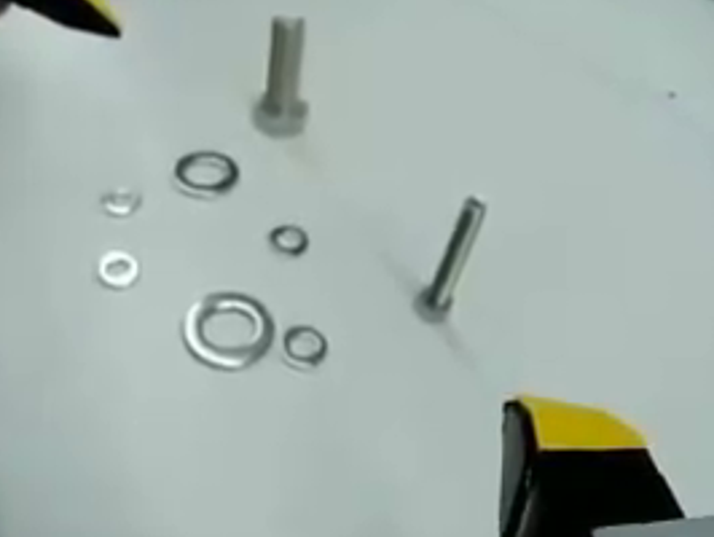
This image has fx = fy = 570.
Less than 4 inches between the lens and point (334,430)? Answer: No.
Less than 4 inches between the lens and point (366,318)? Answer: No.
Less than 6 inches between the lens and point (403,226)? Answer: No.
Less than 7 inches between the lens and point (245,269)? Answer: No.
Less than 30 inches between the lens and point (366,124)? Answer: Yes.
Less than 5 inches between the lens and point (500,194)? Answer: No.
